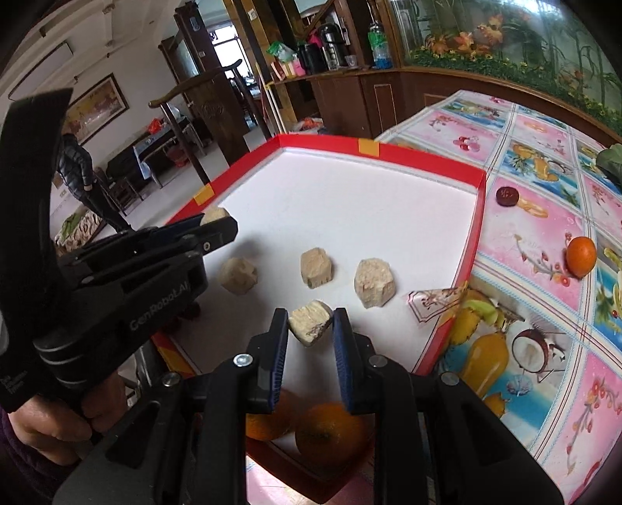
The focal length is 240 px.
**Question:** How far is the point at column 499, row 201 from where the picture was taken in centimetres? Roughly is fine. Format: JSON
**Answer:** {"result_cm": 17}

**Question:** How far is the point at column 379, row 238 from where the picture was taken in centimetres? Roughly is fine. Format: JSON
**Answer:** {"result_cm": 18}

**Question:** How far is the point at column 394, row 163 from where the picture was taken in centimetres? Roughly is fine. Format: JSON
**Answer:** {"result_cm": 22}

**Question:** How far is the point at column 216, row 347 from where the picture was taken in centimetres? Roughly is fine. Format: JSON
**Answer:** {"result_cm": 15}

**Question:** How far is the point at column 187, row 140 from where the picture was taken in centimetres? Roughly is fine. Format: JSON
**Answer:** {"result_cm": 329}

**Question:** How far is the point at column 362, row 396 from where the picture was taken in centimetres? Roughly is fine. Format: JSON
**Answer:** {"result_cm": 7}

**Question:** Tell me if the point at column 282, row 356 is beyond 20cm from the camera. Format: JSON
**Answer:** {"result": false}

**Question:** Please give distance of the point at column 379, row 238 from the point at column 282, row 356. In centimetres, please. Roughly is fine. Format: JSON
**Answer:** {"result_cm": 12}

